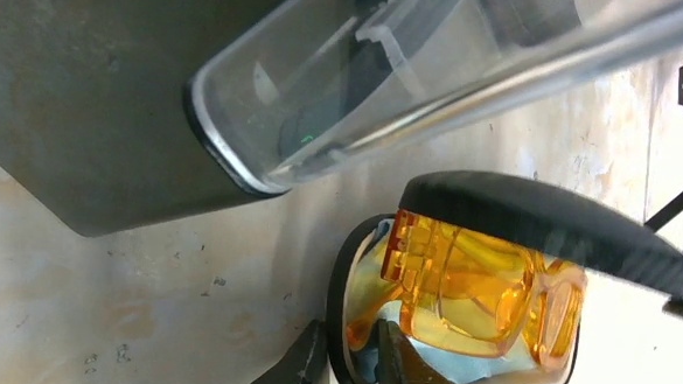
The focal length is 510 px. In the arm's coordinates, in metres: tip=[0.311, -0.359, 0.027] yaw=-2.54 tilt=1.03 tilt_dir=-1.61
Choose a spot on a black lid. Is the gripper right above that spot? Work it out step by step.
Black lid: at (521, 210)
Spot straight below the gripper: (352, 334)
Gap right in the image ≈ 0.005 m
Gap up in the image ≈ 0.035 m
Image right, in the arm's axes = (cos(yaw), sin(yaw)) = (cos(-2.54), sin(-2.54)) = (-0.824, -0.566)
Image up, in the arm's axes = (-sin(yaw), cos(yaw)) = (0.566, -0.824)
Move = gap right × image right + gap up × image up = 0.005 × (-0.824, -0.566) + 0.035 × (0.566, -0.824) = (0.016, -0.032) m
Goal = tip + move = (0.311, -0.359) + (0.016, -0.032) = (0.327, -0.391) m
Distance to move = √(0.016² + (-0.032)²) = 0.036 m
Lined up (within 0.02 m)? 0.036 ≥ 0.02, so no
